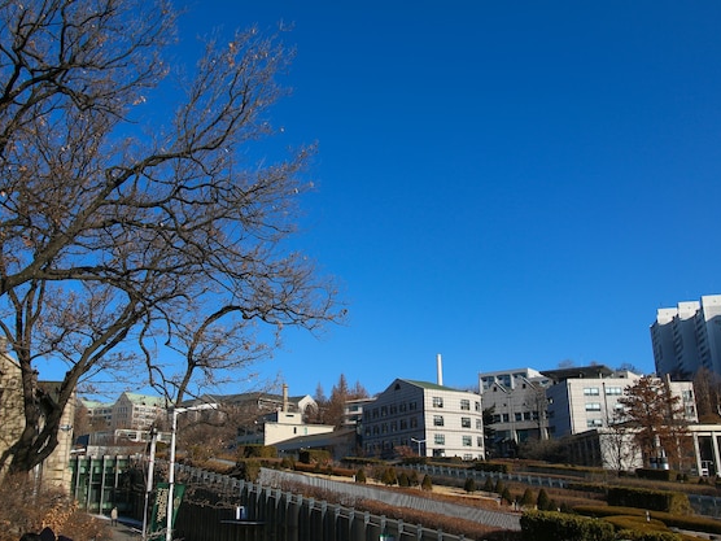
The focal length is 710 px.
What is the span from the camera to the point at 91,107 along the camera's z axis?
11165 mm

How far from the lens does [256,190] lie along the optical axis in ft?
38.7

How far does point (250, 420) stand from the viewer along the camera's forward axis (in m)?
17.1

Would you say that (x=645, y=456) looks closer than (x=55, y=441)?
No

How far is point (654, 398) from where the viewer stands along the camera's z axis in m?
62.3

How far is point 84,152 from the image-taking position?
1172cm

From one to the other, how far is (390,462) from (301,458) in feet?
50.3

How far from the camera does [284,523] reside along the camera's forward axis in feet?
100

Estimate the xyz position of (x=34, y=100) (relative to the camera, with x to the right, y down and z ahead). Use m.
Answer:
(-4.96, -2.58, 10.76)

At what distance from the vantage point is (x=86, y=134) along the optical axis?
11.8m

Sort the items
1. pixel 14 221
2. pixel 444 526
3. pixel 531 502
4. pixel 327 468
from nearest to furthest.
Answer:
pixel 14 221 → pixel 444 526 → pixel 531 502 → pixel 327 468

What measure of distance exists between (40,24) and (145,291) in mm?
4826

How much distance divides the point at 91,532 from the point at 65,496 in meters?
2.11

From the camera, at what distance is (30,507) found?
17940 millimetres

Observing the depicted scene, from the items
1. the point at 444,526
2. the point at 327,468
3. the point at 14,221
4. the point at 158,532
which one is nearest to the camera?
the point at 14,221

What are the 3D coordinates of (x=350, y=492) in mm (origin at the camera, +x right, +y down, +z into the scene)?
(-482, 10899, 34965)

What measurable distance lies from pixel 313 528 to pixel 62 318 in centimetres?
1679

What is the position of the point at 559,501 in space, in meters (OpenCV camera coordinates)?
(9.84, 11.42, 35.30)

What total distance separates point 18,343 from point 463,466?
53042 mm

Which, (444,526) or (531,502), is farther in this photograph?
(531,502)

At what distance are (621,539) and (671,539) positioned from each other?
1.20 m

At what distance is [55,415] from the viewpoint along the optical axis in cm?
1342

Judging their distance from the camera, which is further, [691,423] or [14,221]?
[691,423]
